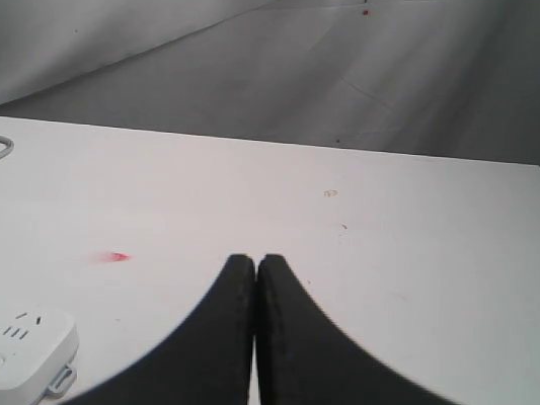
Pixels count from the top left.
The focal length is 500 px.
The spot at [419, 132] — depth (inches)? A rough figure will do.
37 in.
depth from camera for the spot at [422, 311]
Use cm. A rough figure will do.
42 cm.
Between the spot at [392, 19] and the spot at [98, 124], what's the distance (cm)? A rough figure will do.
57 cm.
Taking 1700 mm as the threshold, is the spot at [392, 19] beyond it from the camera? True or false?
False.
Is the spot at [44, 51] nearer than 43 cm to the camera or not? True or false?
False.
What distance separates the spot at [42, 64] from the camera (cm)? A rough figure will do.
89 cm.
